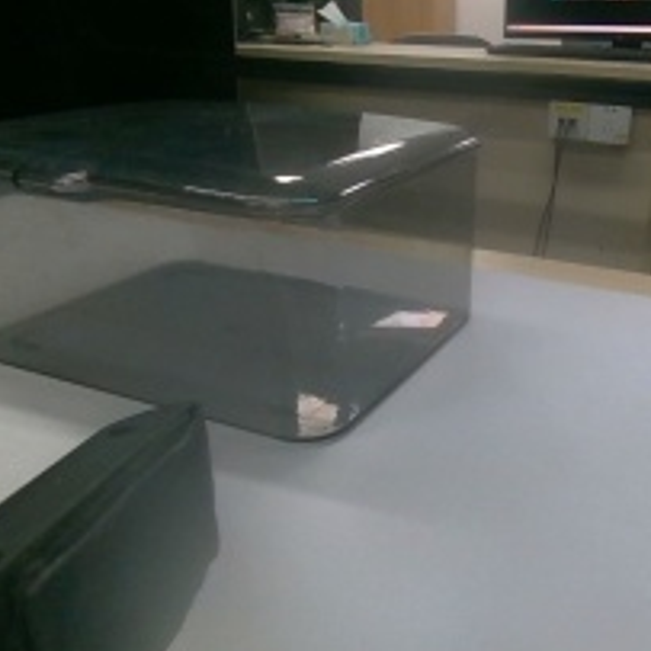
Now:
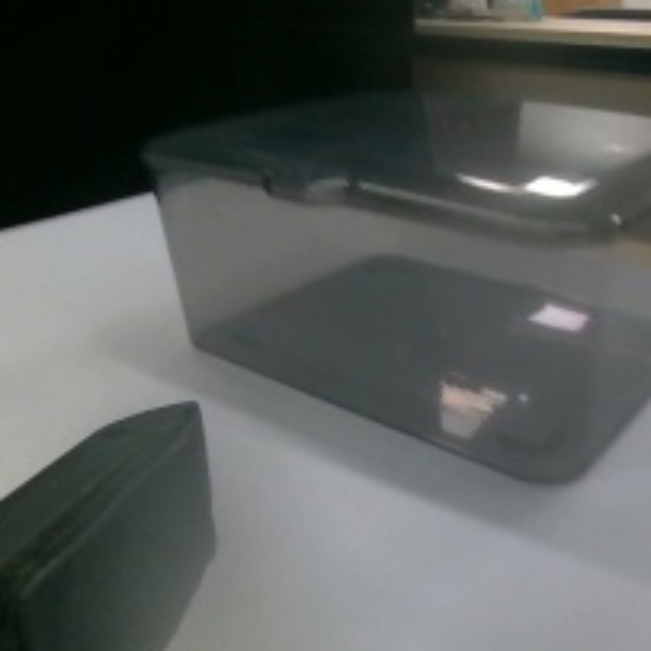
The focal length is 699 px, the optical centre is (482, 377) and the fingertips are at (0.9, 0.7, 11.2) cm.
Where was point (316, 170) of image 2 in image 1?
[65, 163]
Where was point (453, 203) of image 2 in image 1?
[192, 187]
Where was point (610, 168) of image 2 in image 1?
[349, 154]
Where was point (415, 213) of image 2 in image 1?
[159, 198]
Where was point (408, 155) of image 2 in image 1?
[161, 149]
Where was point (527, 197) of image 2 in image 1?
[262, 178]
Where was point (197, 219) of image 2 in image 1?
out of view
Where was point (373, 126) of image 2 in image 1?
[135, 127]
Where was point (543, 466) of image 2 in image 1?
[307, 427]
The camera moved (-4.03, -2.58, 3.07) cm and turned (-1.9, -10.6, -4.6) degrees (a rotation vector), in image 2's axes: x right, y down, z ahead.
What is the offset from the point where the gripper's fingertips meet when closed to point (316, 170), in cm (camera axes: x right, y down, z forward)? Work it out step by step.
In image 1: (65, 163)
Lens distortion: small
With the camera's turn undone = (65, 163) rotated by (1.9, 10.6, 4.6) degrees = (238, 131)
Disparity in x = 238 − 316 = -78 px
Pixels from centre = 238 − 482 = -244 px
Depth = (focal length × move right − pixels from centre × move ahead) ÷ disparity = (699 × (-4.03) − (-244) × 3.07) ÷ (-78) = (-2816.97 − (-749.08)) ÷ (-78) = -2067.89 ÷ (-78) = 26.5 cm
Right of the camera = (x − centre x) × depth ÷ focal length = (316 − 482) × 26.5 ÷ 699 = -6.3 cm
Down from the camera = (y − centre y) × depth ÷ focal length = (170 − 377) × 26.5 ÷ 699 = -7.8 cm
From the fingertips = (right, down, depth) − fingertips = (-6.3, -7.8, 26.5) − (0.9, 0.7, 11.2) = (-7.2, -8.5, 15.3) cm
Between the fingers? no
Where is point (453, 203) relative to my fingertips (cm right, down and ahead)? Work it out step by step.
In image 1: (192, 187)
Lens distortion: small
With the camera's turn undone = (192, 187) rotated by (1.9, 10.6, 4.6) degrees = (348, 156)
Disparity in x = 348 − 453 = -105 px
Pixels from centre = 348 − 482 = -134 px
Depth = (focal length × move right − pixels from centre × move ahead) ÷ disparity = (699 × (-4.03) − (-134) × 3.07) ÷ (-105) = (-2816.97 − (-411.38)) ÷ (-105) = -2405.59 ÷ (-105) = 22.9 cm
Right of the camera = (x − centre x) × depth ÷ focal length = (453 − 482) × 22.9 ÷ 699 = -1.0 cm
Down from the camera = (y − centre y) × depth ÷ focal length = (203 − 377) × 22.9 ÷ 699 = -5.7 cm
From the fingertips = (right, down, depth) − fingertips = (-1.0, -5.7, 22.9) − (0.9, 0.7, 11.2) = (-1.9, -6.4, 11.7) cm
Between the fingers? no
